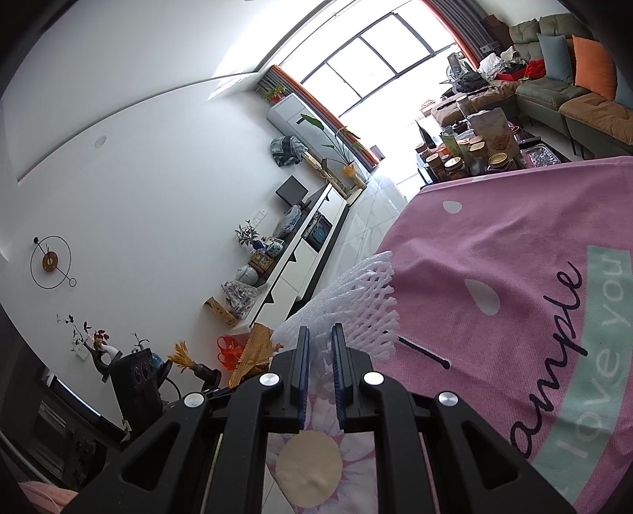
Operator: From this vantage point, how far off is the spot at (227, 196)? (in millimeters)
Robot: That's 1960 mm.
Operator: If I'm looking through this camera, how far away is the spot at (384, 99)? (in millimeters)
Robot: The depth is 3136 mm.
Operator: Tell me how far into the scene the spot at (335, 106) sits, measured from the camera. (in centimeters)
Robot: Roughly 344.4 cm.
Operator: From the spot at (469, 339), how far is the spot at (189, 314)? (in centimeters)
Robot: Roughly 167.5 cm.
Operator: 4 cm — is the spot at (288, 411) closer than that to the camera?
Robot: No
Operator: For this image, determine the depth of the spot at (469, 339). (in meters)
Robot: It's 0.135 m away.
